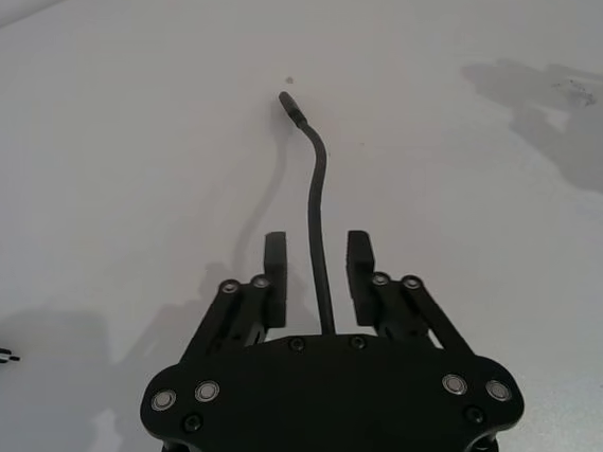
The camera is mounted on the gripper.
Along the camera's viewing axis, the tabletop seen at (x=475, y=230) is 22 cm out.
The camera is separated from the spot at pixel (x=43, y=391) by 19 cm.
Of the two, the spot at pixel (x=236, y=371) and the plug seen at (x=289, y=102), the one nearest the camera is the spot at pixel (x=236, y=371).
The camera sees the spot at pixel (x=467, y=369) at a depth of 10 cm.
Comparing the spot at pixel (x=511, y=366) and the spot at pixel (x=344, y=148), the more distant object is the spot at pixel (x=344, y=148).
Measured point to point, the spot at pixel (x=344, y=148) and the plug seen at (x=289, y=102) are 5 cm apart.
Measured from the camera, the closer of the spot at pixel (x=137, y=182) and the spot at pixel (x=107, y=443) is the spot at pixel (x=107, y=443).
